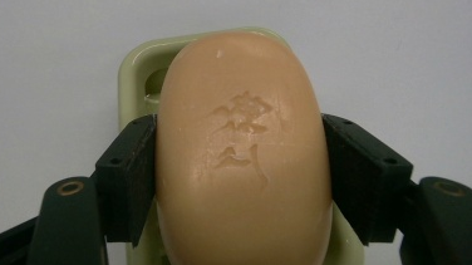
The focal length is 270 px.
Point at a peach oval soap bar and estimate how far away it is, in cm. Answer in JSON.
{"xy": [244, 195], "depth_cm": 7.3}
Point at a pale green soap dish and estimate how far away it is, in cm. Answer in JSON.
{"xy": [146, 64], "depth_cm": 13.5}
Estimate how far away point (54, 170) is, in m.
0.144
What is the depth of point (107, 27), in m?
0.183
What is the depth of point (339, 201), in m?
0.083
